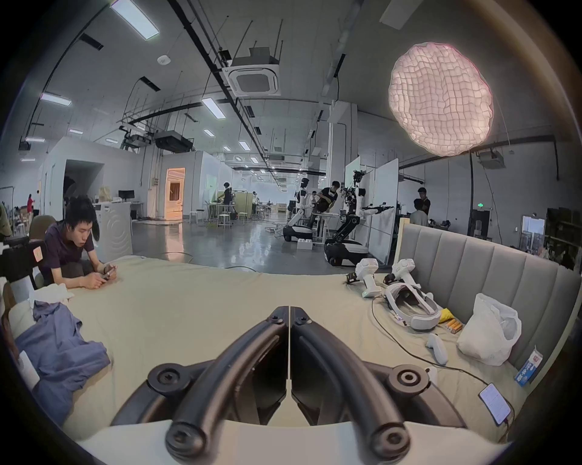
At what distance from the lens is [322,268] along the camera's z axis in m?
2.496

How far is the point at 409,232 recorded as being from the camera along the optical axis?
895mm

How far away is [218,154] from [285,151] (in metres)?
3.019

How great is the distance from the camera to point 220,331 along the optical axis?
0.455 metres

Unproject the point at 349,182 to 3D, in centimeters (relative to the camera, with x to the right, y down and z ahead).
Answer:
(143.9, -126.7, 402.4)

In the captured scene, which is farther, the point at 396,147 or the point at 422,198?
the point at 396,147

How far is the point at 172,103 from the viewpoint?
3.882 m

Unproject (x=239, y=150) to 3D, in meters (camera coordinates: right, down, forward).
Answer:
(-2.246, -3.629, 6.771)

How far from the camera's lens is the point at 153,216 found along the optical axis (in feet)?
18.277

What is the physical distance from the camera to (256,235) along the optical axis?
14.565 feet

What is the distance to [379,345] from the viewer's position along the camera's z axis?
42.1cm

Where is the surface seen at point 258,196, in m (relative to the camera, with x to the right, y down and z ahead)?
(-1.348, -1.487, 6.815)

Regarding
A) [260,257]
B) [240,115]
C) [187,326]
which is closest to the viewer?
[187,326]

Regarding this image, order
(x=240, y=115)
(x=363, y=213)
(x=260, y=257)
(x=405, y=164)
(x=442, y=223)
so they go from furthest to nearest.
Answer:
(x=405, y=164)
(x=442, y=223)
(x=240, y=115)
(x=260, y=257)
(x=363, y=213)

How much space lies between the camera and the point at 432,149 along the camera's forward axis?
86.6cm

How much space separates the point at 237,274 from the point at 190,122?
7243 millimetres

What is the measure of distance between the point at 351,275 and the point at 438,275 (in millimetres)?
471

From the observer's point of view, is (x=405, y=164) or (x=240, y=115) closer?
(x=240, y=115)

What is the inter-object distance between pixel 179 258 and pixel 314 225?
122.37 inches

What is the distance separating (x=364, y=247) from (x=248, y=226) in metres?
3.964

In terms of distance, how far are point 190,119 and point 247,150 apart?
281.7 cm

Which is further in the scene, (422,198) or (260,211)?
(260,211)

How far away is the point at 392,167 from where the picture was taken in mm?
2354
